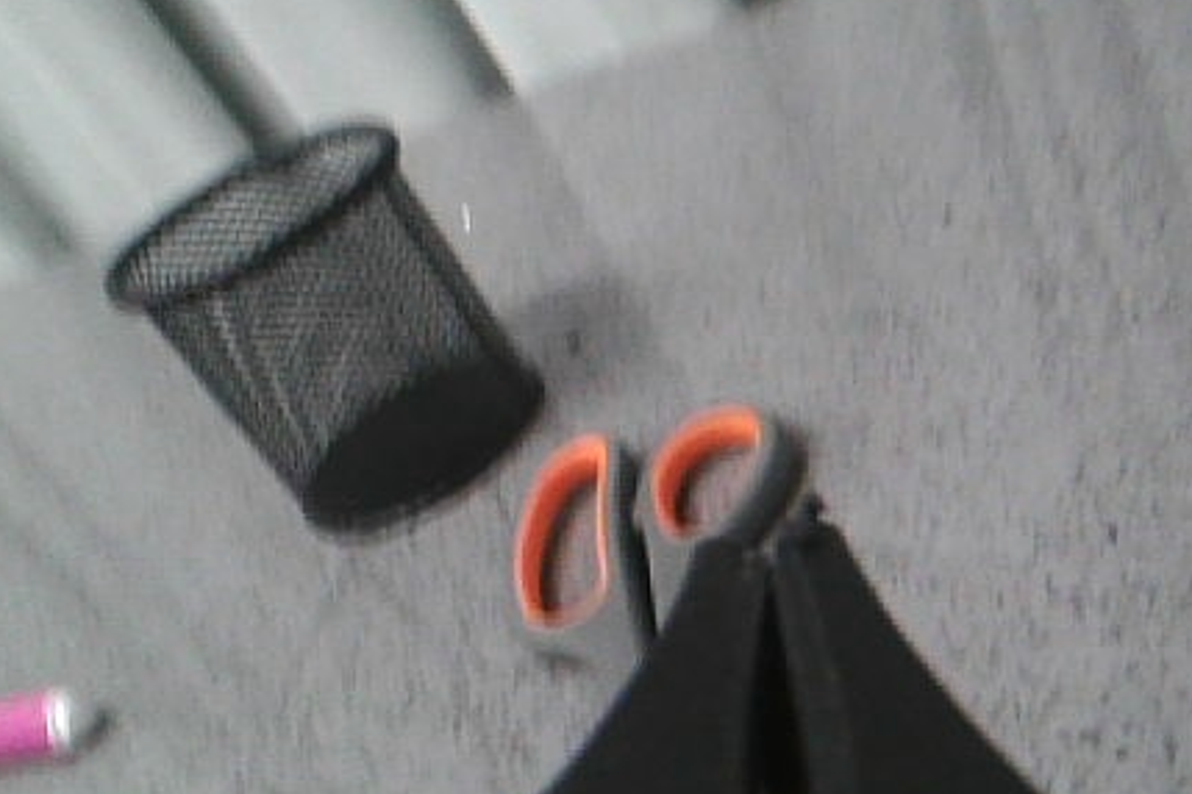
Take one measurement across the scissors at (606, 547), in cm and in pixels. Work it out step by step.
Actual size ≈ 7.7 cm
Endpoints: (525, 625), (752, 408)
Apparent size = √((752 - 525)² + (625 - 408)²) = 314 px
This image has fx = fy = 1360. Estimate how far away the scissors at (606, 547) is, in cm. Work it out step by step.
Depth = focal length · actual size / apparent size = 1360 · 7.7 / 314 = 33.4 cm
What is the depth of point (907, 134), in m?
0.478
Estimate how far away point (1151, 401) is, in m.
0.307
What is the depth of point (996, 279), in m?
0.375
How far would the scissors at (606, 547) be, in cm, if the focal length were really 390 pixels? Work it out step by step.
Depth = focal length · actual size / apparent size = 390 · 7.7 / 314 = 9.6 cm
